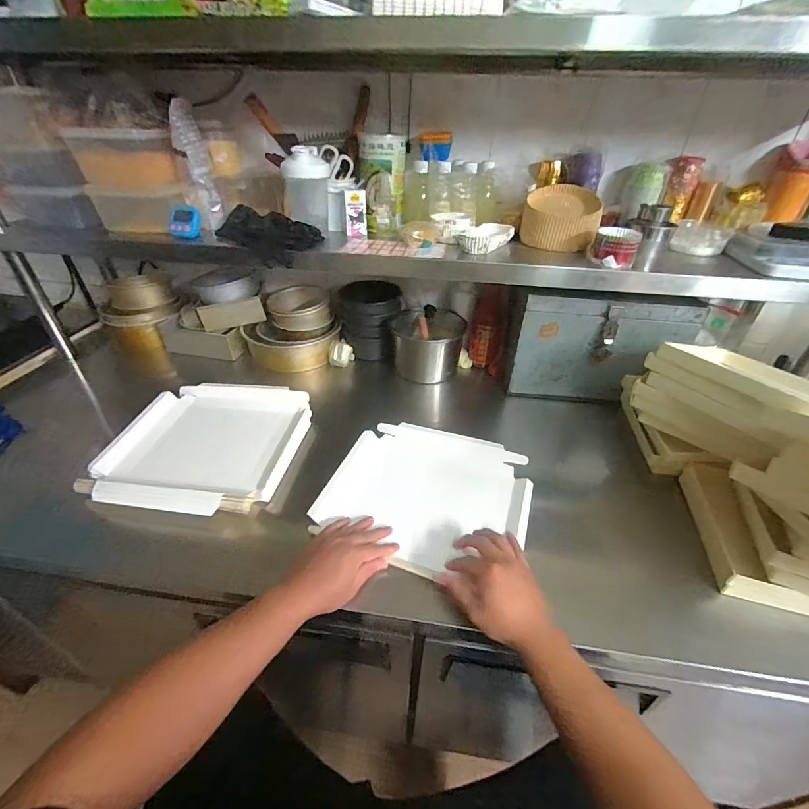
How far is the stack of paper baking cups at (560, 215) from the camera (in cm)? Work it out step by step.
Endpoints: (521, 218), (602, 217)
Physical size ≈ 16.6 cm
Apparent size = √((602 - 521)² + (218 - 217)²) = 81 px
Focal length ≈ 380 px
Distance = focal length × physical size / apparent size = 380 × 16.6 / 81 = 77.9 cm
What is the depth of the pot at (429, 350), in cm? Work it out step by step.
Endpoints: (429, 304), (429, 385)
Physical size ≈ 21.3 cm
Apparent size = 385 - 304 = 81 px
Distance = focal length × physical size / apparent size = 380 × 21.3 / 81 = 99.9 cm
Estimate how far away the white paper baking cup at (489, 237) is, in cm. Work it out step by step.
Endpoints: (457, 244), (514, 228)
Physical size ≈ 12.0 cm
Apparent size = √((514 - 457)² + (244 - 228)²) = 59 px
Distance = focal length × physical size / apparent size = 380 × 12.0 / 59 = 77.3 cm
